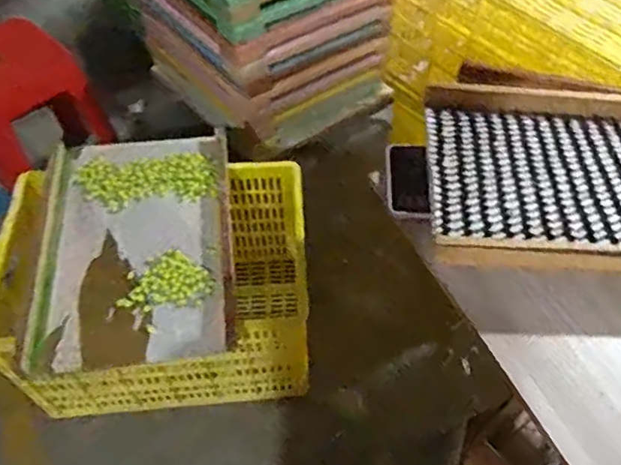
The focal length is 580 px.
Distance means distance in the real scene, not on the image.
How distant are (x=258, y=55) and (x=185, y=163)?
0.372 metres

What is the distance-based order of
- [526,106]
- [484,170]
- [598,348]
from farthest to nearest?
[526,106]
[484,170]
[598,348]

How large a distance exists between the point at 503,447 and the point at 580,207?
687 millimetres

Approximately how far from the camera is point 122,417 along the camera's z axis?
4.725ft

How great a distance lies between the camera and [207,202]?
4.374 feet

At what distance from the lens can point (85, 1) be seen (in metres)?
2.416

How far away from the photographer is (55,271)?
1246mm

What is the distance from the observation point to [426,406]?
4.642 ft

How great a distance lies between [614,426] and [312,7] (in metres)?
1.225

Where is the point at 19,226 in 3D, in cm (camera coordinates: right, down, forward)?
(-58.6, -1.2, 126.9)

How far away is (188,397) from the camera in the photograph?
55.48 inches

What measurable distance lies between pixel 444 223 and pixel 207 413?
0.880m

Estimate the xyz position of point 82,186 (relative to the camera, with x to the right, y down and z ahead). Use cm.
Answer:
(-48.6, -9.9, 133.1)

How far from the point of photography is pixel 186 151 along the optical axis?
138.9cm

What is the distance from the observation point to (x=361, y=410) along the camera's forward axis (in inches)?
58.06

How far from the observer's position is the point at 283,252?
162.3 cm

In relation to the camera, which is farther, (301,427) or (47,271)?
(301,427)

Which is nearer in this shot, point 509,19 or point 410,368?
point 509,19

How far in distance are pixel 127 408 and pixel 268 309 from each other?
399 millimetres

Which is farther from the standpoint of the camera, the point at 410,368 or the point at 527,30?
the point at 410,368

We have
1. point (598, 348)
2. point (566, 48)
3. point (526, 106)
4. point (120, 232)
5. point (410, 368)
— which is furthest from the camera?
point (410, 368)

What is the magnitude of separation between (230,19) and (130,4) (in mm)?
531

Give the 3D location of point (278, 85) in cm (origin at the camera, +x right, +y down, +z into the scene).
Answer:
(-8.6, -41.0, 165.0)
